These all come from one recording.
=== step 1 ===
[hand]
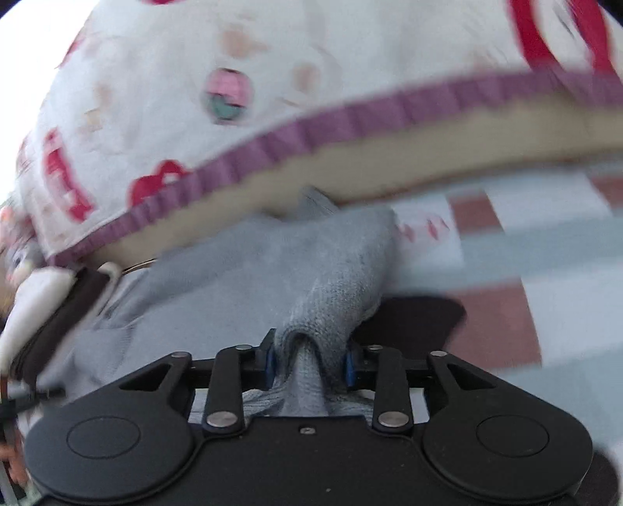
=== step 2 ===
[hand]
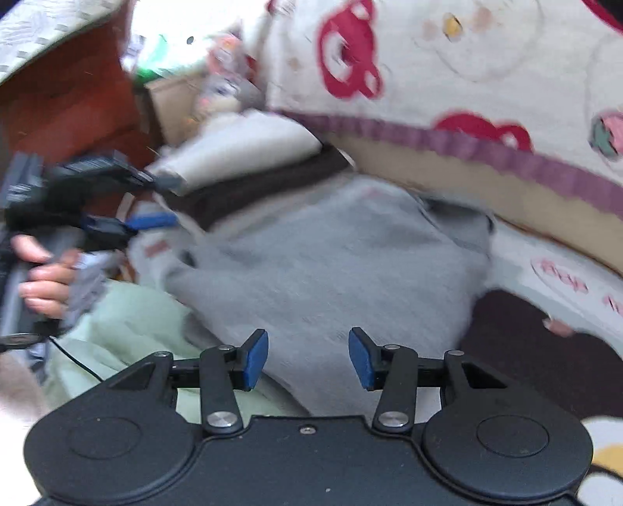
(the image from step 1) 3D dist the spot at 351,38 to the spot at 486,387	0.31 meters.
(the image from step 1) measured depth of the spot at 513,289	0.19 meters.
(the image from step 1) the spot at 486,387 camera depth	0.06 meters.
